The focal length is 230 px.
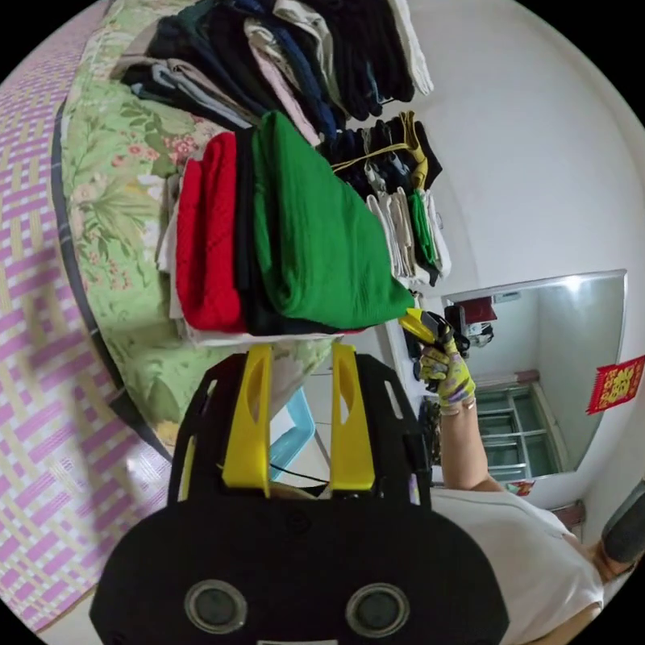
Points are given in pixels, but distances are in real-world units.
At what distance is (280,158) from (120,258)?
19.7 cm

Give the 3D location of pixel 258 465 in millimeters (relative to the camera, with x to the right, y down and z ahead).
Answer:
(-20, 44, 60)

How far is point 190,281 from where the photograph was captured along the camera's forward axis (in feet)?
0.611

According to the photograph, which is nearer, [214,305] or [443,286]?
[214,305]

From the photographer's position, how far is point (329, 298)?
219 millimetres

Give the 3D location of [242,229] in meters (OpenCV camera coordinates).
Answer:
(-0.069, -0.083, 0.185)

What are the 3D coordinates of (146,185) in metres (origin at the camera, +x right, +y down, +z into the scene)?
(-0.214, -0.178, 0.202)

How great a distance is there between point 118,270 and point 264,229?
16.6 cm

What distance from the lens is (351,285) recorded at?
0.899 ft

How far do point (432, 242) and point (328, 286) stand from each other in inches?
19.61

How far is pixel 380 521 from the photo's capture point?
0.042m

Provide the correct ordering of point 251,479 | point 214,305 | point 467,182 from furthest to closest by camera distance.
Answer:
point 467,182
point 214,305
point 251,479

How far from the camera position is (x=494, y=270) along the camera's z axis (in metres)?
1.211

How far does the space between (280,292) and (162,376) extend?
161mm

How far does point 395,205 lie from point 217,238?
22.50 inches

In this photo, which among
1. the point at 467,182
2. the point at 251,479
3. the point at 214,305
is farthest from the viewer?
the point at 467,182

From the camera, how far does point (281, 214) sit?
181 mm

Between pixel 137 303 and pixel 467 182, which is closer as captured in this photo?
pixel 137 303

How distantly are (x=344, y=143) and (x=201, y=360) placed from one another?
0.835m

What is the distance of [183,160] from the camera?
251 millimetres

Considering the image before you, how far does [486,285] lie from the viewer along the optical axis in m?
1.270

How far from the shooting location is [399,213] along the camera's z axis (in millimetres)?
586
